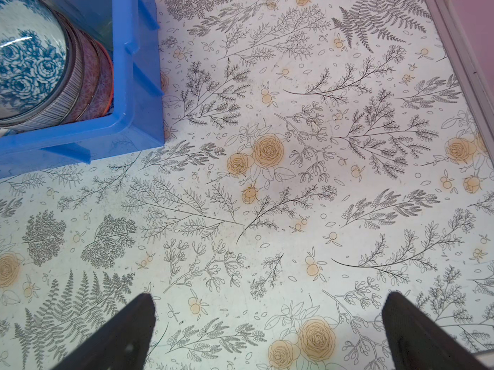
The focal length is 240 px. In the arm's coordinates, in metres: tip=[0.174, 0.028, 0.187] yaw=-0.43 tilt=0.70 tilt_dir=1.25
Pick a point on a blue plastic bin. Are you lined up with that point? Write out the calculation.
Blue plastic bin: at (140, 62)
Where the gripper would land if lowered vertically: (281, 257)
Gap right in the image ≈ -0.153 m
Gap up in the image ≈ 0.200 m
Image right, in the arm's axes = (cos(yaw), sin(yaw)) = (cos(-0.43), sin(-0.43)) = (0.909, -0.417)
Image up, in the arm's axes = (-sin(yaw), cos(yaw)) = (0.417, 0.909)
Move = gap right · image right + gap up · image up = -0.153 · (0.909, -0.417) + 0.200 · (0.417, 0.909) = (-0.056, 0.246) m
New position = tip + move = (0.174, 0.028) + (-0.056, 0.246) = (0.118, 0.274) m
Distance to move = √((-0.056)² + 0.246²) = 0.252 m
Lined up (within 0.02 m)? 0.252 ≥ 0.02, so no
